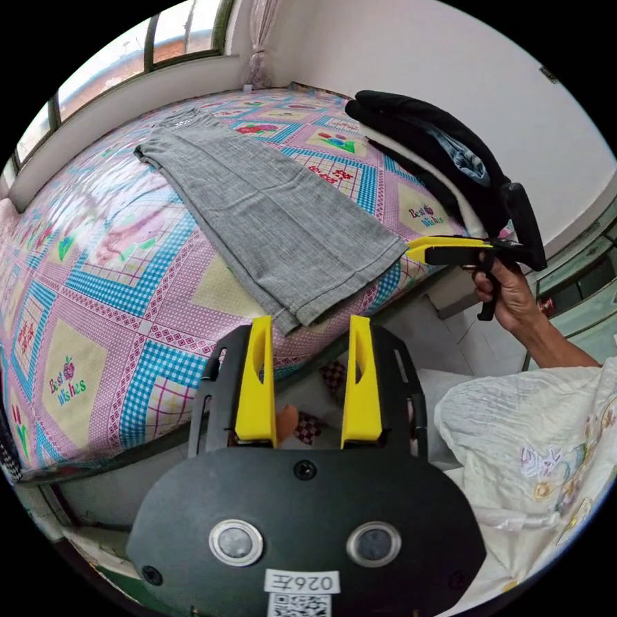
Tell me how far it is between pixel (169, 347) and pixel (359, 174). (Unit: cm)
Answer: Approximately 49.8 centimetres.
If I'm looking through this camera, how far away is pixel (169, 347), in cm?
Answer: Approximately 19.7 centimetres.
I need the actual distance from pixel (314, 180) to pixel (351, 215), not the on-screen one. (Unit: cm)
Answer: Approximately 10.0 centimetres.
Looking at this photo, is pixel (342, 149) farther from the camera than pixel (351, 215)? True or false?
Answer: True.
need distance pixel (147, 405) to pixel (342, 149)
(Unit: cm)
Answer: Approximately 67.3 centimetres.
